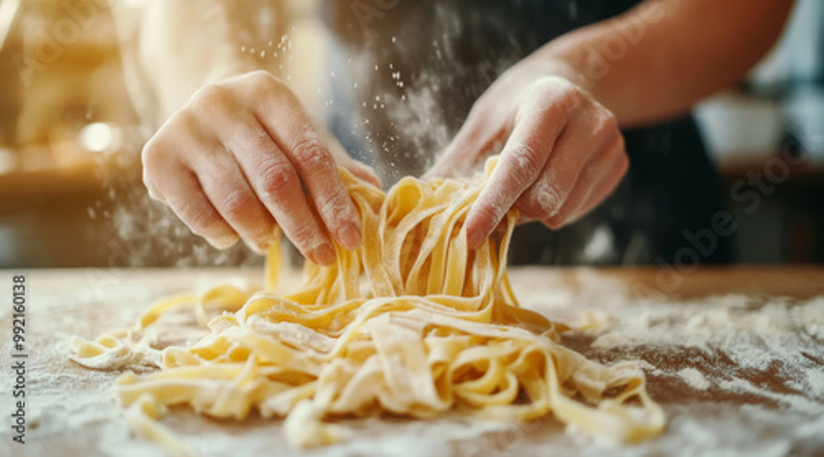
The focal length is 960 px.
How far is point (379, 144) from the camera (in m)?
0.488
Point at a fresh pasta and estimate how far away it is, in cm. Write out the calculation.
Pixel: (373, 339)
Edges: (71, 343), (630, 363)
Size in the image = sqrt((630 - 71)^2 + (363 - 343)^2) = 559 px
Actual size: about 25.0 cm
Depth = focal length * actual size / size in the image = 960 * 25.0 / 559 = 42.9 cm
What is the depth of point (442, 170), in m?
0.525
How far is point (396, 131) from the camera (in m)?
0.488
